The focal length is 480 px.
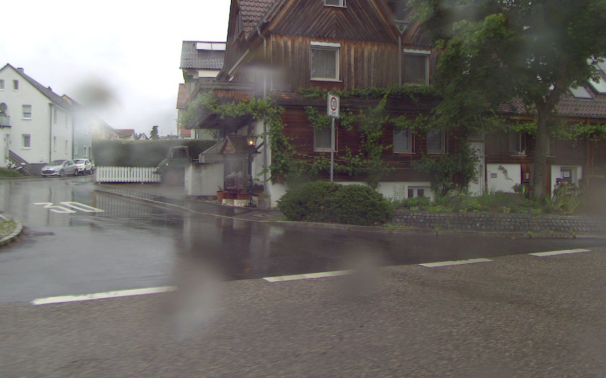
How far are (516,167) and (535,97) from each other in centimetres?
590

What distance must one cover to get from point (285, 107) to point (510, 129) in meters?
9.14

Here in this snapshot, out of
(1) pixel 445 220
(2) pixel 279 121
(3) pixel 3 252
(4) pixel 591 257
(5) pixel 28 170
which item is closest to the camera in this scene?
(3) pixel 3 252

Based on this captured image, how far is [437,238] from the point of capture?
12.6 m

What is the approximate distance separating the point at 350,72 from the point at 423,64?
10.6ft

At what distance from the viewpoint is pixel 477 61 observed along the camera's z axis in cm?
1375

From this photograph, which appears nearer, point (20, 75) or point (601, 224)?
point (601, 224)

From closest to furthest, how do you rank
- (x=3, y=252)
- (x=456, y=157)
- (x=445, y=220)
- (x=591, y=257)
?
(x=3, y=252)
(x=591, y=257)
(x=445, y=220)
(x=456, y=157)

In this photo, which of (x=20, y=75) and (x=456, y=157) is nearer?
(x=456, y=157)

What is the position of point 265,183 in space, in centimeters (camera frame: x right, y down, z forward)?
(-138, -18, 1720)

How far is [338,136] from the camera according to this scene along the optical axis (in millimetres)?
17811

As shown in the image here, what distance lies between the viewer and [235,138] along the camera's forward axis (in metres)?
17.1

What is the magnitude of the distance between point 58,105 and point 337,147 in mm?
40469

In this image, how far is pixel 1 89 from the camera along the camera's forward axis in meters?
42.1

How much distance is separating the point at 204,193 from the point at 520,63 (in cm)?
1208

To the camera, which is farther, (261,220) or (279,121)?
(279,121)

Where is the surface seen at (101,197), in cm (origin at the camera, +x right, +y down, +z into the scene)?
(-1164, 46, 2673)

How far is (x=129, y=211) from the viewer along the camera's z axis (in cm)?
2725

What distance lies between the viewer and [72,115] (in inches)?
2068

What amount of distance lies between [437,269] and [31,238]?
7.06m

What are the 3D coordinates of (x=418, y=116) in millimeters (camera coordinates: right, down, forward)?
(4212, -2590, 18433)

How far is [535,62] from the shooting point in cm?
1456

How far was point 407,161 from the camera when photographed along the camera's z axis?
18705 mm
